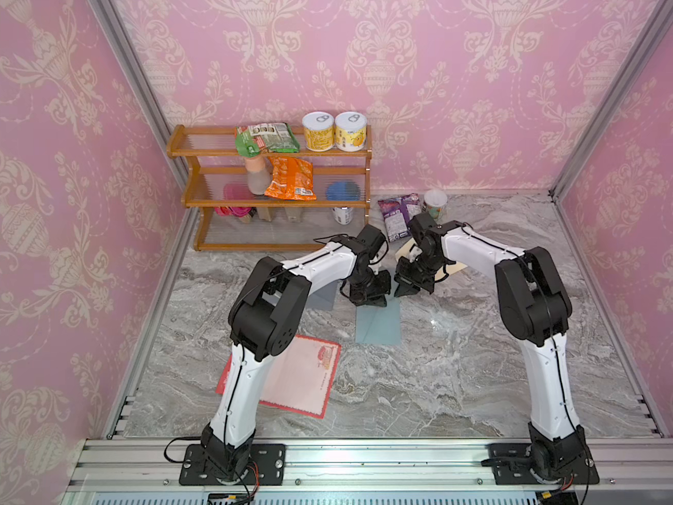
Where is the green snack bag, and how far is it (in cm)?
(252, 141), 88.3 cm
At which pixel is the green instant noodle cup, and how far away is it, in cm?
(435, 200), 111.6 cm
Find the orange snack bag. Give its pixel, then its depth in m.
(292, 178), 1.002 m
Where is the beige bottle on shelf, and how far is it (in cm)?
(258, 168), 95.5 cm
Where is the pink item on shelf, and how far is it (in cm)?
(231, 192), 105.0 cm
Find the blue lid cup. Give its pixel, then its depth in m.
(342, 189), 1.085 m
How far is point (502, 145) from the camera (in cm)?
112.0
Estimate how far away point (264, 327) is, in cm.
56.3
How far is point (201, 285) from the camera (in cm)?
101.9
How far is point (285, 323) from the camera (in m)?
0.56
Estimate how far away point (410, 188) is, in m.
1.25
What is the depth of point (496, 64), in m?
0.93
